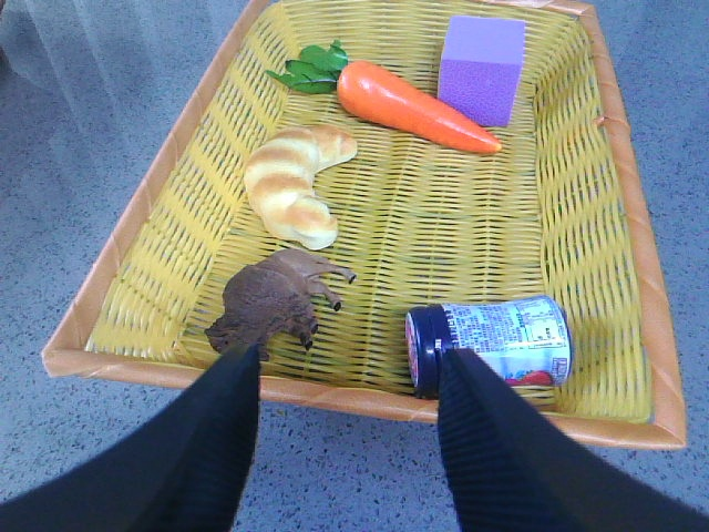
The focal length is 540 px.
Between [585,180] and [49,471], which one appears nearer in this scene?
[49,471]

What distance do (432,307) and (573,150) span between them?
18.0 centimetres

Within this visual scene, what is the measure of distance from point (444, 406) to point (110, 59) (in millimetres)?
532

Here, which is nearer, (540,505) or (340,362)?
(540,505)

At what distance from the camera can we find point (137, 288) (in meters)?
0.298

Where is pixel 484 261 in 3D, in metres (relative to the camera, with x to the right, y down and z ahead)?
(0.090, 0.005, 0.367)

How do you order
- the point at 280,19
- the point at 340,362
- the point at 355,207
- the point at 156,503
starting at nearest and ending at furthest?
the point at 156,503 → the point at 340,362 → the point at 355,207 → the point at 280,19

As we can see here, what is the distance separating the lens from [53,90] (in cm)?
48.7

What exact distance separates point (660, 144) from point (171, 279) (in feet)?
1.295

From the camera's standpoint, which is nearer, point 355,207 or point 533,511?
point 533,511

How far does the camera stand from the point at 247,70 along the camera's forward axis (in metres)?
0.422

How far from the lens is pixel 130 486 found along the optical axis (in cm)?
6.4

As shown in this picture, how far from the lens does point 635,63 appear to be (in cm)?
51.8

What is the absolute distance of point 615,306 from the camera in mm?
292

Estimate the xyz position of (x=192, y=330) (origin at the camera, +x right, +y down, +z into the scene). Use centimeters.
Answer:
(-9.4, 4.6, 32.6)

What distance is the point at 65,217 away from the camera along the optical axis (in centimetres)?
40.1

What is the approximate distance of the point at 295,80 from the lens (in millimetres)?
448

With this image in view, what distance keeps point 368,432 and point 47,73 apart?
1.423ft

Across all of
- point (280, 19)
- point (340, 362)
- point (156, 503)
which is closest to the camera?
point (156, 503)

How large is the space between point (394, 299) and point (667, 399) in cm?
15.8

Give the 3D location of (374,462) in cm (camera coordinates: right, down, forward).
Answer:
(1.3, 11.5, 30.0)

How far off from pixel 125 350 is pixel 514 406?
0.238 meters

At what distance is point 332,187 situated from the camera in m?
0.411
